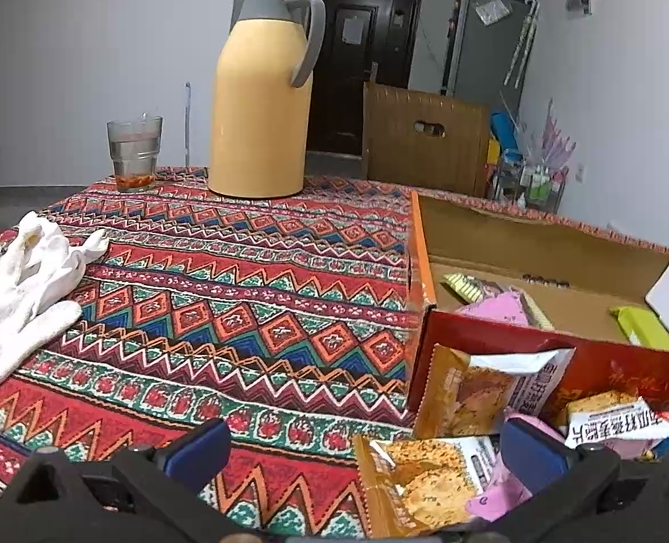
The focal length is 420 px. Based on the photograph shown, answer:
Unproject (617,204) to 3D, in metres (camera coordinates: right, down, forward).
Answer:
(1.103, -0.295, 1.395)

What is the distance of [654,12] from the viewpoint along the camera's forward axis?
3.468 feet

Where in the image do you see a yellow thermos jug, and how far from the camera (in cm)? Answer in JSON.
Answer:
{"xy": [260, 98], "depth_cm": 50.9}

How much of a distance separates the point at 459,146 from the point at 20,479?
4.104 feet

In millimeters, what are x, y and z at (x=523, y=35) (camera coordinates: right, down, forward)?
(1297, -1740, 2484)

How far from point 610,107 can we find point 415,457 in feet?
6.30

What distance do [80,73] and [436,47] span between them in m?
3.53

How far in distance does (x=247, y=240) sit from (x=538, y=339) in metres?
0.31

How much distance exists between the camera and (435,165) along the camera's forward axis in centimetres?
117.2

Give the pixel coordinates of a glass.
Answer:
(134, 152)

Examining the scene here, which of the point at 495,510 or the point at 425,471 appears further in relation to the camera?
the point at 425,471

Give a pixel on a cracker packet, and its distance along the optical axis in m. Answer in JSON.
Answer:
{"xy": [419, 486], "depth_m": 0.169}

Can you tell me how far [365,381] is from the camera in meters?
0.26

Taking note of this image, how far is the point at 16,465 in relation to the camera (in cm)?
15.8

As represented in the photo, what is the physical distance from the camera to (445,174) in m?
1.18

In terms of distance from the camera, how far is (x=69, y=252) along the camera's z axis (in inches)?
12.63

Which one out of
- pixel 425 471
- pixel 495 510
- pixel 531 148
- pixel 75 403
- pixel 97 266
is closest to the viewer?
pixel 495 510

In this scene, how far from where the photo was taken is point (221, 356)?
25.9cm

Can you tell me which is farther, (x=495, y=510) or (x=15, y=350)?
(x=15, y=350)

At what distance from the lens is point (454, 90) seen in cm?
274.2
